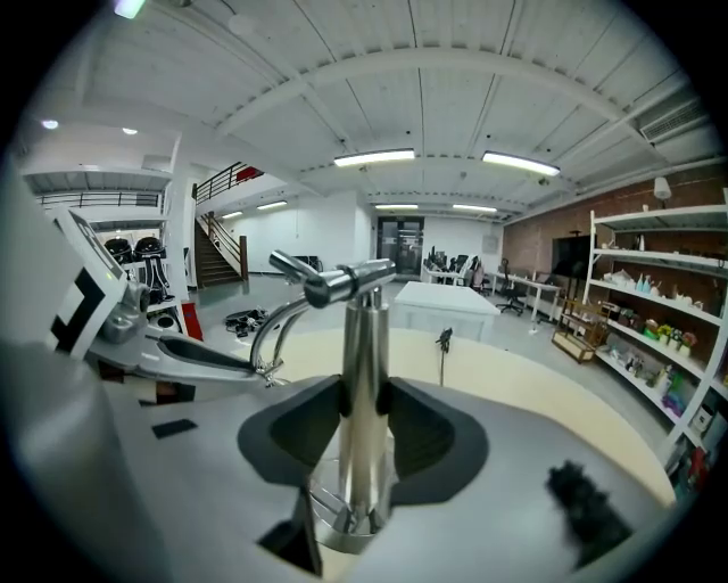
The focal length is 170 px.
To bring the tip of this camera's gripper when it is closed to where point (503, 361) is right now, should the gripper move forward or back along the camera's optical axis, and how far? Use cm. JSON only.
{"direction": "forward", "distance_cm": 30.3}

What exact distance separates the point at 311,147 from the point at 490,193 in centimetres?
448.3

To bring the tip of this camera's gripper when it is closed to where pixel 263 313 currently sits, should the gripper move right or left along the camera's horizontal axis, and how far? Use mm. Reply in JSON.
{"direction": "left", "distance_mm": 1722}

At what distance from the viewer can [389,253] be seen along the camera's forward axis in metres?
5.299

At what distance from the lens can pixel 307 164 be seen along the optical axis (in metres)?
3.075

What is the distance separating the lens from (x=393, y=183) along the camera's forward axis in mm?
4030

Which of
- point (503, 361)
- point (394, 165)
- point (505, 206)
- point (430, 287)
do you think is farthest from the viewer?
point (505, 206)

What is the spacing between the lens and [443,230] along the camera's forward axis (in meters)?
5.051

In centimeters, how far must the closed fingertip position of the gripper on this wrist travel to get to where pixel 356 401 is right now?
1.9

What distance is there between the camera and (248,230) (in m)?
5.104

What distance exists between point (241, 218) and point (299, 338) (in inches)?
270.86

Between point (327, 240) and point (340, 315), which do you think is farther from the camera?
point (327, 240)

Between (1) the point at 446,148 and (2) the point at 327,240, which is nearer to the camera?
(1) the point at 446,148

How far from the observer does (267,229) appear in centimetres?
496.9

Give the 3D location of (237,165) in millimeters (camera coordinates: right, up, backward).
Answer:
(-4211, 4116, -3961)

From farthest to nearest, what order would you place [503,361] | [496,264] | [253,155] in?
1. [496,264]
2. [253,155]
3. [503,361]

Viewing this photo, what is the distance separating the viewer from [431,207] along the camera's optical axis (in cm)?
483.8

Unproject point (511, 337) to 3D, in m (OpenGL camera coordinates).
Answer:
(2.247, -0.698, -2.168)

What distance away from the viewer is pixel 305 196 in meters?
4.545

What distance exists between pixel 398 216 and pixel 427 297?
469.8 cm

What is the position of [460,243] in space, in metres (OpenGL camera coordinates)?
(3.005, 1.620, -5.044)

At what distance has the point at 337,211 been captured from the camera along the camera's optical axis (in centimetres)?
447.1

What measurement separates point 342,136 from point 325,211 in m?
2.510

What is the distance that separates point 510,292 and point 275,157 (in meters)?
5.769

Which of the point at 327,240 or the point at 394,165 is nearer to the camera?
the point at 394,165

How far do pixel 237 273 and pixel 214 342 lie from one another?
364.2 cm

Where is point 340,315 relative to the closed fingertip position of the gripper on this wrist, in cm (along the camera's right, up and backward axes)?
(-46.9, -35.6, -288.2)
